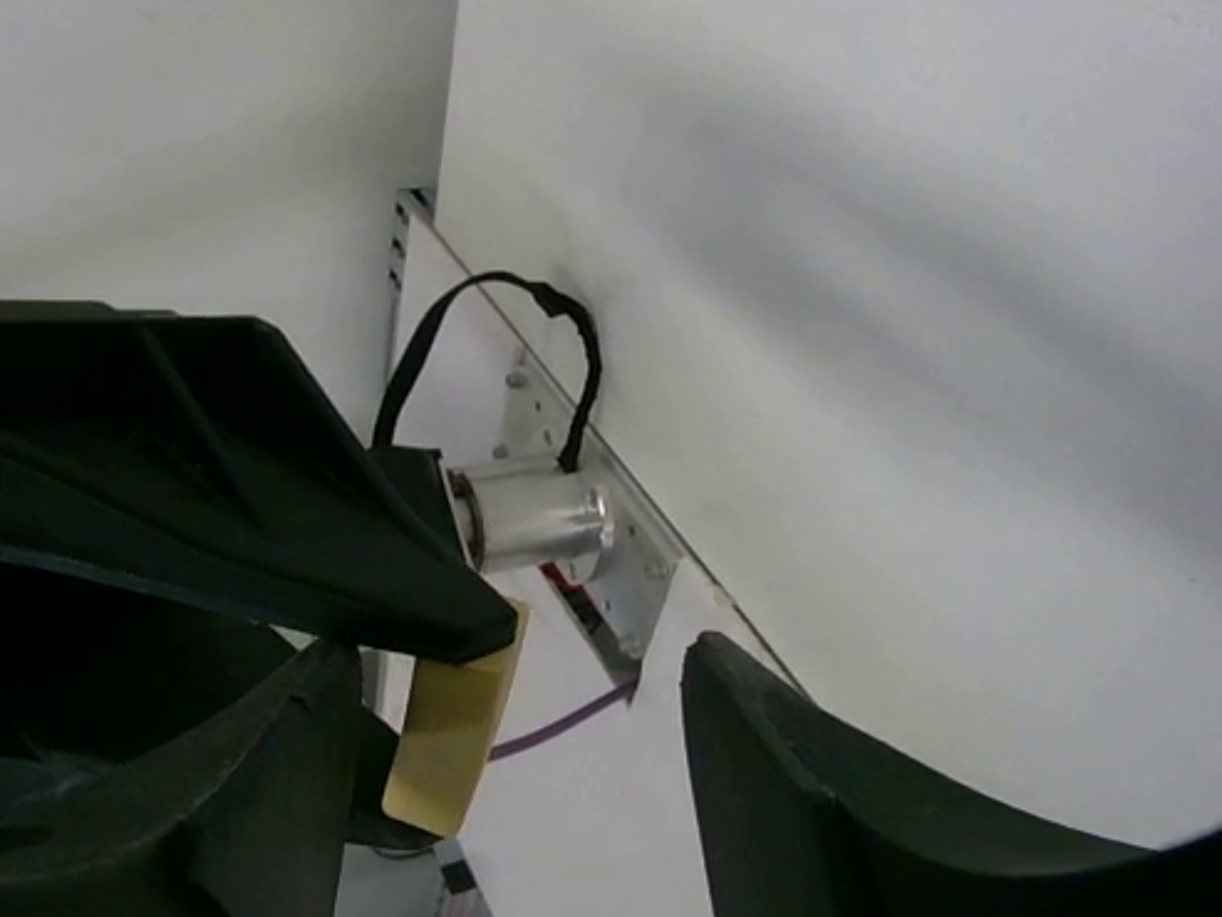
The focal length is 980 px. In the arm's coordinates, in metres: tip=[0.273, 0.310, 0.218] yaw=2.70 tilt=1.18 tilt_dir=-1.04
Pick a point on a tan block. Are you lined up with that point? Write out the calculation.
Tan block: pixel (452, 739)
Going straight down, the gripper lands at: (522, 646)
Error right in the picture ≈ 0.003 m
Error up in the picture ≈ -0.011 m
Picture right, in the arm's axes = (cos(yaw), sin(yaw)) = (cos(2.70), sin(2.70)) = (-0.904, 0.427)
Picture up, in the arm's axes = (-sin(yaw), cos(yaw)) = (-0.427, -0.904)
Move = error right × picture right + error up × picture up = 0.003 × (-0.904, 0.427) + (-0.011) × (-0.427, -0.904) = (0.002, 0.011) m
Target = tip + move = (0.273, 0.310) + (0.002, 0.011) = (0.275, 0.321) m
Length of the move = √(0.002² + 0.011²) = 0.011 m
Lined up (within 0.02 m)? 0.011 < 0.02, so yes
